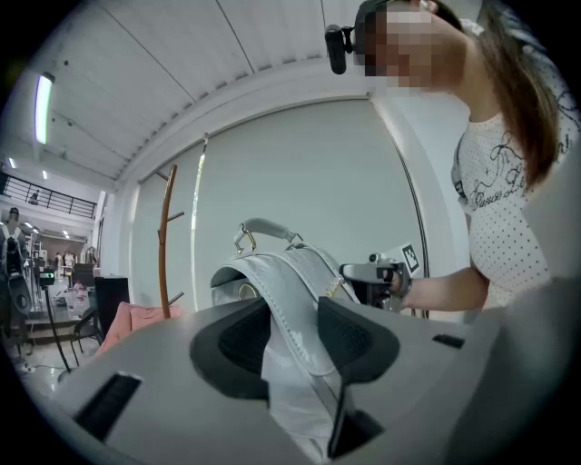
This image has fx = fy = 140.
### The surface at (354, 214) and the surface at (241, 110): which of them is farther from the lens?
The surface at (241, 110) sits farther back.

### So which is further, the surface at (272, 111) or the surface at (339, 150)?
The surface at (272, 111) is further.

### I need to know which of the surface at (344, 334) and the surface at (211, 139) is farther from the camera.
the surface at (211, 139)

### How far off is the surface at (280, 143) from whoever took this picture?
About 101cm.

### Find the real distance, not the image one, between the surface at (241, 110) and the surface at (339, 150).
They're about 108cm apart.

